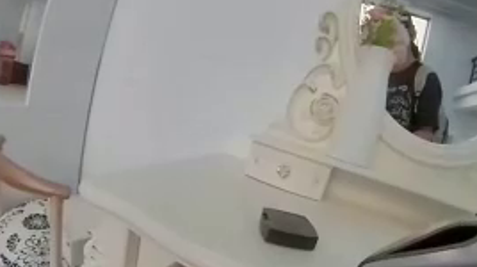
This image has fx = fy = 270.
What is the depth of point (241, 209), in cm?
38.1
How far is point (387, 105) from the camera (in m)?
0.572
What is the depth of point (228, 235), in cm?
29.8
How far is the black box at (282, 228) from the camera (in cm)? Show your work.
Real size ≈ 7.0 cm
Opposite edges: (260, 223), (317, 237)
Apparent size = √((317 - 260)² + (237 - 223)²) = 59 px
Depth = focal length × real size / apparent size = 270 × 7.0 / 59 = 32.0 cm
